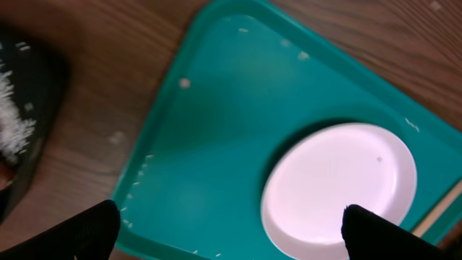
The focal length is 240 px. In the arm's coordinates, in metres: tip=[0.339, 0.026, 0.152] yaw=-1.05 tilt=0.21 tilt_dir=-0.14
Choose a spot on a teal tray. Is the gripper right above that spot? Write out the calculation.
Teal tray: at (216, 130)
Where the gripper would land: (211, 119)
Error right in the picture ≈ 0.005 m
Error up in the picture ≈ -0.012 m
Picture right, in the arm's axes = (cos(yaw), sin(yaw)) = (cos(-1.05), sin(-1.05)) = (0.498, -0.867)
Picture up, in the arm's axes = (-sin(yaw), cos(yaw)) = (0.867, 0.498)
Move = error right * picture right + error up * picture up = 0.005 * (0.498, -0.867) + (-0.012) * (0.867, 0.498) = (-0.008, -0.010) m
New position = tip + move = (0.339, 0.026) + (-0.008, -0.010) = (0.331, 0.016) m
Distance to move = sqrt((-0.008)^2 + (-0.010)^2) = 0.013 m
Lined up (within 0.02 m)? 0.013 < 0.02, so yes
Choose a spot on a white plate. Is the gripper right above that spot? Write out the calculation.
White plate: at (339, 188)
Where the gripper would land: (211, 119)
Error right in the picture ≈ 0.155 m
Error up in the picture ≈ -0.089 m
Picture right, in the arm's axes = (cos(yaw), sin(yaw)) = (cos(-1.05), sin(-1.05)) = (0.498, -0.867)
Picture up, in the arm's axes = (-sin(yaw), cos(yaw)) = (0.867, 0.498)
Move = error right * picture right + error up * picture up = 0.155 * (0.498, -0.867) + (-0.089) * (0.867, 0.498) = (0.000, -0.179) m
New position = tip + move = (0.339, 0.026) + (0.000, -0.179) = (0.339, -0.153) m
Distance to move = sqrt(0.000^2 + (-0.179)^2) = 0.179 m
Lined up (within 0.02 m)? 0.179 >= 0.02, so no
